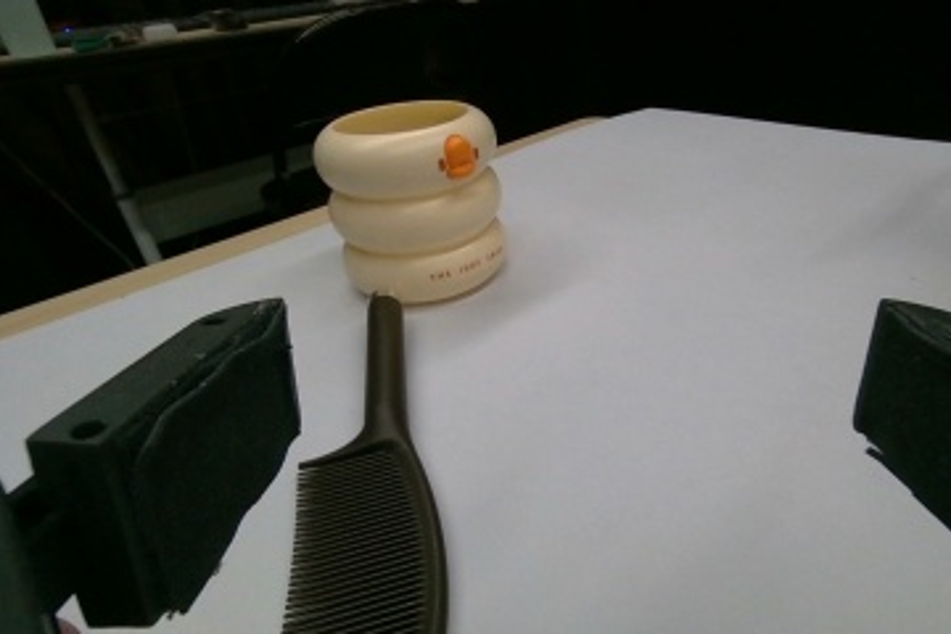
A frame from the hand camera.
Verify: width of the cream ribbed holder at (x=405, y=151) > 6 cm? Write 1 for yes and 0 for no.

1

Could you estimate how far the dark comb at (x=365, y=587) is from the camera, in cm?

18.1 cm

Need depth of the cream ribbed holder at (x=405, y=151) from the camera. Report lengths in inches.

11.4 in

